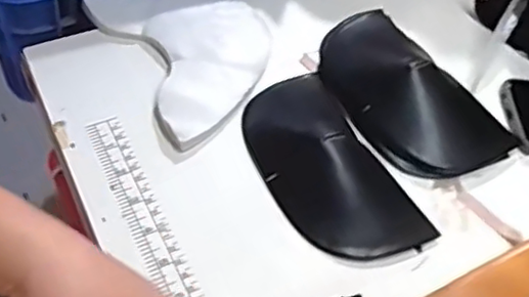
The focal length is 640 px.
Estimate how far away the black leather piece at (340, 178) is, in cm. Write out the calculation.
Opposite edges: (261, 91), (390, 257)
Actual size: about 15.6 cm
Size in the image = sqrt((390 - 261)^2 + (257 - 91)^2) = 210 px
Distance from the camera = focal length * actual size / size in the image = 640 * 15.6 / 210 = 47.5 cm
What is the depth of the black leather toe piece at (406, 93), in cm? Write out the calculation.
Opposite edges: (331, 29), (474, 172)
Actual size: about 16.3 cm
Size in the image = sqrt((474 - 331)^2 + (172 - 29)^2) = 202 px
Distance from the camera = focal length * actual size / size in the image = 640 * 16.3 / 202 = 51.6 cm
